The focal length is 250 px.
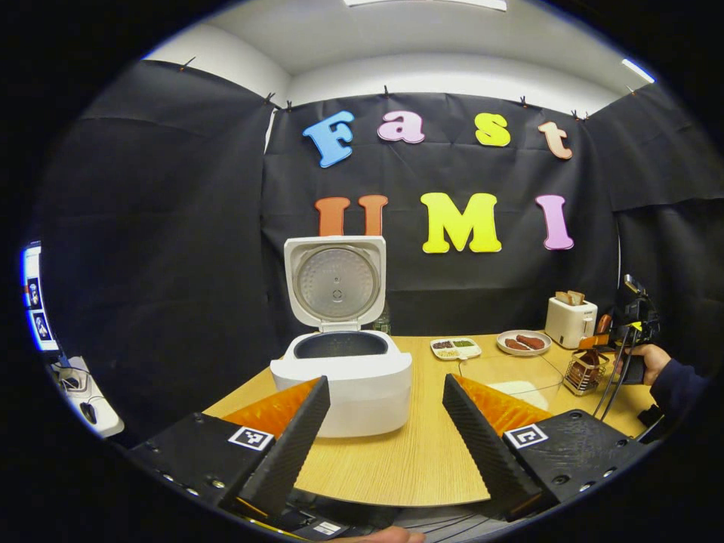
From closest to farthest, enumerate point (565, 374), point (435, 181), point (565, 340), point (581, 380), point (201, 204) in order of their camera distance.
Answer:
point (581, 380) → point (565, 374) → point (565, 340) → point (201, 204) → point (435, 181)

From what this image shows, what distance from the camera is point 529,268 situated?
2.661 ft

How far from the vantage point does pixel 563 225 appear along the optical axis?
74.4 cm

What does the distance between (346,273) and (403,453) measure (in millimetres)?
422

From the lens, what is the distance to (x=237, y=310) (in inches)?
34.50

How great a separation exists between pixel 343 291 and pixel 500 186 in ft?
2.656

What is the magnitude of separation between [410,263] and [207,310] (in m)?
0.810

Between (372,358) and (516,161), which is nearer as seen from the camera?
(372,358)

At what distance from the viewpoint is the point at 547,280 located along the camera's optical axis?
0.800 metres

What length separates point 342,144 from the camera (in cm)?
95.0

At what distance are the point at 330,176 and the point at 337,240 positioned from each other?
2.042 ft

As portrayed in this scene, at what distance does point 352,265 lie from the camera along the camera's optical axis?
1.736 feet

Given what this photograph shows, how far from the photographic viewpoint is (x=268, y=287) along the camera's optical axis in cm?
103.0

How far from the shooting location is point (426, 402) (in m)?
0.416

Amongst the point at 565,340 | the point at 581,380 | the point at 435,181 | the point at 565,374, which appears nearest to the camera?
the point at 581,380

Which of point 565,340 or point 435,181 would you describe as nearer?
point 565,340

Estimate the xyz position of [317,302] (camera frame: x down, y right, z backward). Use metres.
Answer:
(0.079, -0.103, -0.541)

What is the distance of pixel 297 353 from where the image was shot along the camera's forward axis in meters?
0.429

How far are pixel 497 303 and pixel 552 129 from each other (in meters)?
1.034

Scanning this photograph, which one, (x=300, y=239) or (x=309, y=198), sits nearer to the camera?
(x=300, y=239)

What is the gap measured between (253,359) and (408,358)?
0.854 m

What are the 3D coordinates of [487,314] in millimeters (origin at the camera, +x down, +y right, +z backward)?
(201, 508, -876)

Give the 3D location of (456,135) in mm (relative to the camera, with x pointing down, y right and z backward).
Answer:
(-683, 389, -840)
